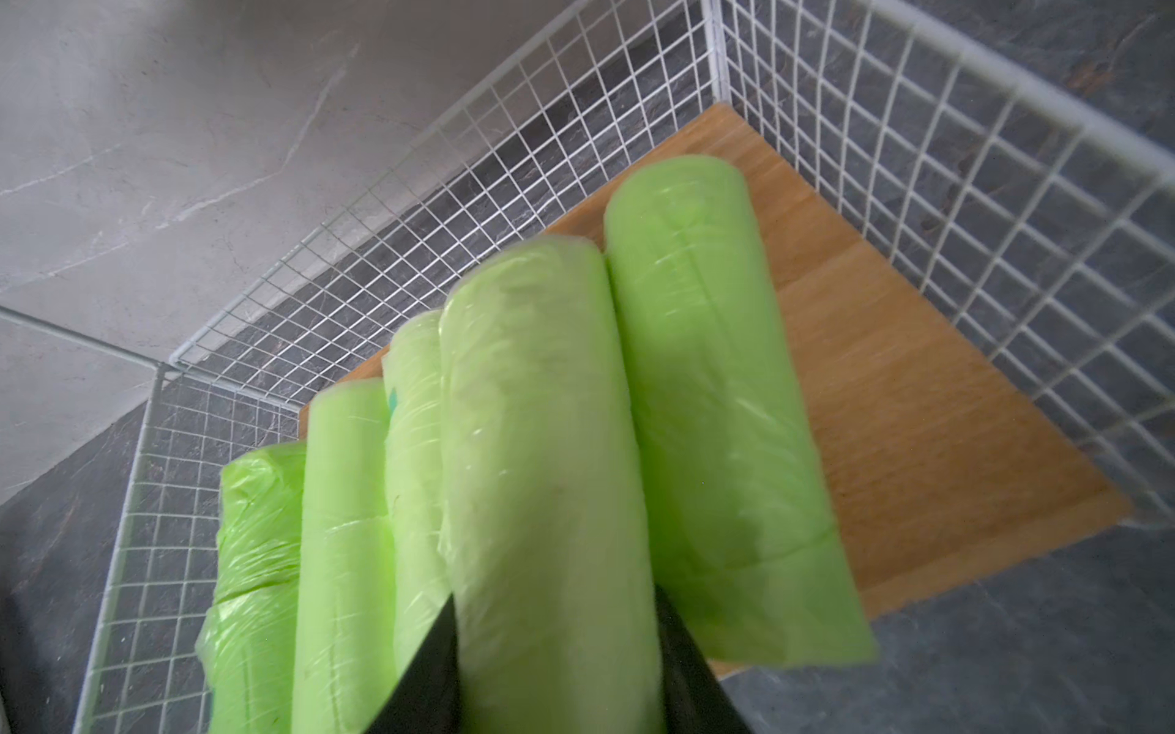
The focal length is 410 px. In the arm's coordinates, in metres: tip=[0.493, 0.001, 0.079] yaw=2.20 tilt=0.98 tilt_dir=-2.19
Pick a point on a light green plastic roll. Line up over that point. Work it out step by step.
Light green plastic roll: at (547, 445)
Going straight down, the gripper lands at: (568, 602)
Error right in the picture ≈ 0.011 m (as if seen from straight overhead; perspective puts the point's pixel left of the landing spot)
Error up in the picture ≈ 0.025 m
Picture right, in the arm's axes = (cos(yaw), sin(yaw)) = (cos(2.20), sin(2.20)) = (-0.589, 0.808)
Picture up, in the arm's axes = (-sin(yaw), cos(yaw)) = (-0.808, -0.589)
Move = error right · picture right + error up · picture up = 0.011 · (-0.589, 0.808) + 0.025 · (-0.808, -0.589) = (-0.027, -0.006) m
New position = tip + move = (0.493, 0.001) + (-0.027, -0.006) = (0.466, -0.005) m
Distance to move = √((-0.027)² + (-0.006)²) = 0.028 m
Lined up before the move (within 0.02 m)? 0.028 ≥ 0.02, so no
